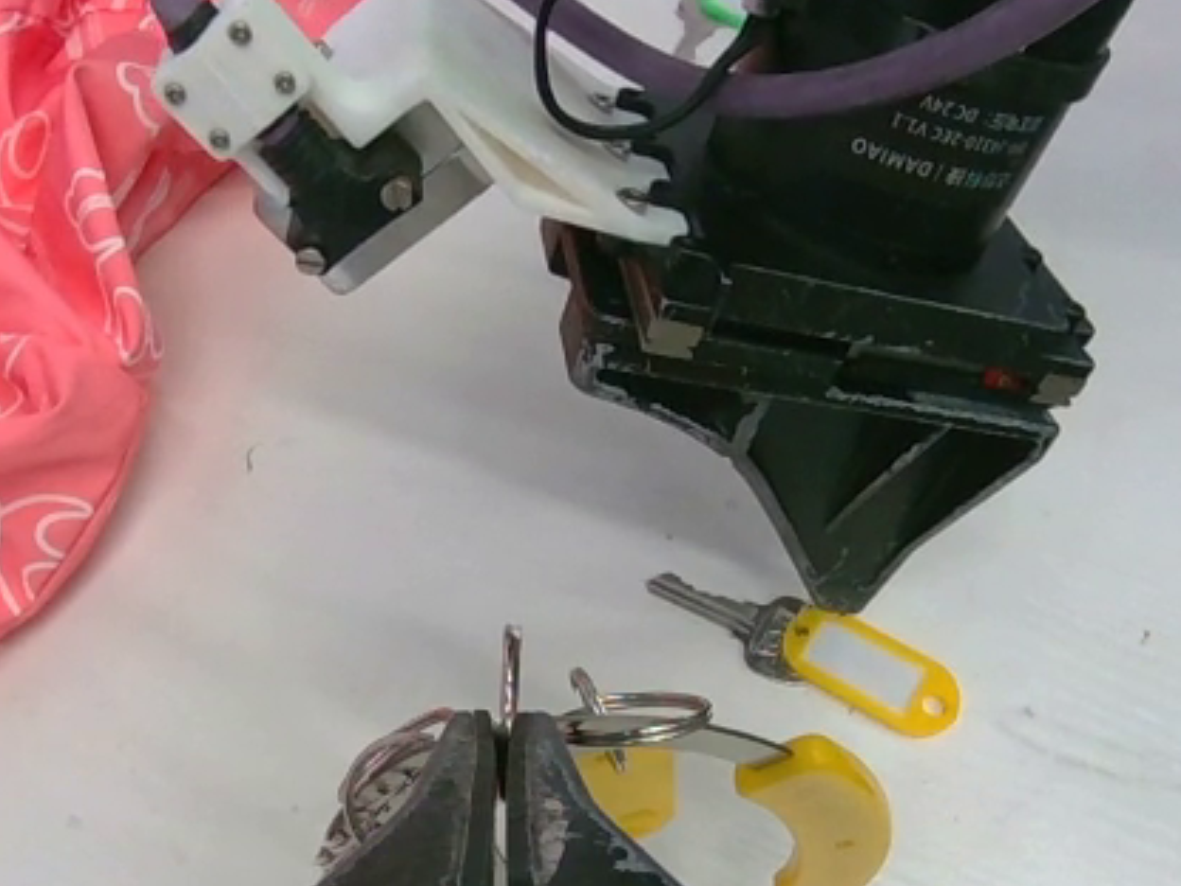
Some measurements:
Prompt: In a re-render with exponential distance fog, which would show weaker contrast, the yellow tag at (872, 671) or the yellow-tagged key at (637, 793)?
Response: the yellow tag

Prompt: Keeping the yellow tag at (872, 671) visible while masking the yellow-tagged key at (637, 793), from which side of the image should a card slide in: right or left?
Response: left

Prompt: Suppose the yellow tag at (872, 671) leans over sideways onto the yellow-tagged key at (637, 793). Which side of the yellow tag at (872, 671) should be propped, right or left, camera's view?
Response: left

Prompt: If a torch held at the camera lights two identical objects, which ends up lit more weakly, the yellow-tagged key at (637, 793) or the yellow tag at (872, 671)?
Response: the yellow tag

